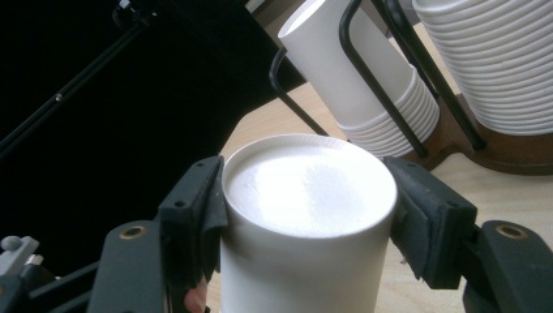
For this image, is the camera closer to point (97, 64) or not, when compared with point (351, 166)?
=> no
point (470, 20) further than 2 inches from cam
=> yes
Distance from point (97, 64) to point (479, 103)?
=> 56.1 inches
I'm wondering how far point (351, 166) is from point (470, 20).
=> 4.1 inches
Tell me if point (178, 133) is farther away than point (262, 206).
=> yes
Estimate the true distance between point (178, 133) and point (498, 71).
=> 54.4 inches
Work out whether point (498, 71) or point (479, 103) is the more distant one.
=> point (479, 103)
